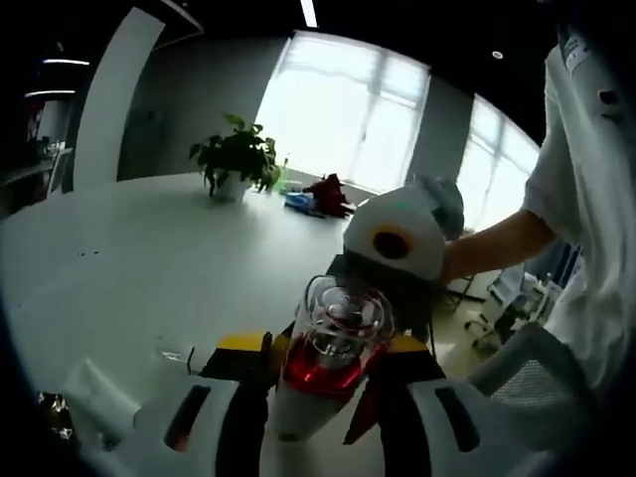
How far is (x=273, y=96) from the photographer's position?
77.58 inches

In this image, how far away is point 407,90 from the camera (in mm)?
1874

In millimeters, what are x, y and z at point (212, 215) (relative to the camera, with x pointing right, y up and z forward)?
(-341, 73, 586)

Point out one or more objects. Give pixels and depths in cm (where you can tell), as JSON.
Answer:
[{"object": "potted plant", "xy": [234, 159], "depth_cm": 68.9}, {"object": "white tube", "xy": [88, 393]}, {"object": "white table", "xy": [130, 257]}, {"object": "bottle", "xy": [333, 343], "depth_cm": 7.7}]

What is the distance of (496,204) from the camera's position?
219.7cm

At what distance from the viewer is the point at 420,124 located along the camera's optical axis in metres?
1.956

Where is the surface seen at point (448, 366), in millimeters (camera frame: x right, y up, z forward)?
(1044, -1056, 1277)

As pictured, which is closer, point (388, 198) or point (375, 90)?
point (388, 198)

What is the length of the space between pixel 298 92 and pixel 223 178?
6.212 feet

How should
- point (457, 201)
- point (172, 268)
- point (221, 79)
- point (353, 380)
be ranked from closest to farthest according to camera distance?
point (353, 380) < point (457, 201) < point (172, 268) < point (221, 79)

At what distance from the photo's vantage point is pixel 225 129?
2020mm

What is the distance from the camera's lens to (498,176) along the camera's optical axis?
207.7cm

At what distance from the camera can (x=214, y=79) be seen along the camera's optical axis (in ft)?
5.833

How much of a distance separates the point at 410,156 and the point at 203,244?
2280mm

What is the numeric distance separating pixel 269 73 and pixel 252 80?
0.216 meters

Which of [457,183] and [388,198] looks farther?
[457,183]

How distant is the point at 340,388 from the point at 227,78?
9.455 feet

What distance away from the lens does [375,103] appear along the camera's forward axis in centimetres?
196.9
